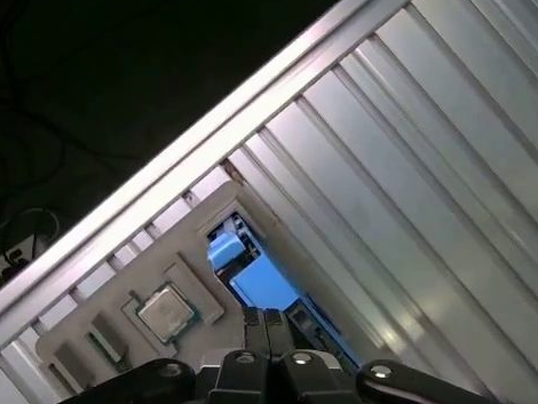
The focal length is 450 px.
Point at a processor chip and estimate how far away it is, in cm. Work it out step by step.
Pixel: (166, 311)
Opposite edges: (151, 296), (181, 330)
Size in pixels = √((181 − 151)² + (330 − 296)²) = 45 px
Real size ≈ 3.5 cm
Depth = focal length × real size / size in pixels = 450 × 3.5 / 45 = 35.0 cm
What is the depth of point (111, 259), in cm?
36.6
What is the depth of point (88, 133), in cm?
119.3
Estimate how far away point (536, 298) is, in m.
0.37
